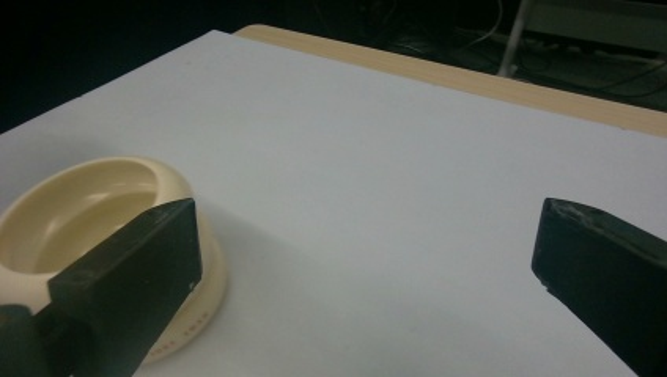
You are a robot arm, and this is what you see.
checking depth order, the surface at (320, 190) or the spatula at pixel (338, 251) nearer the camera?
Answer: Spatula not found
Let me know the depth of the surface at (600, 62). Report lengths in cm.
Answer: 157.1
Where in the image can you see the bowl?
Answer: (85, 219)
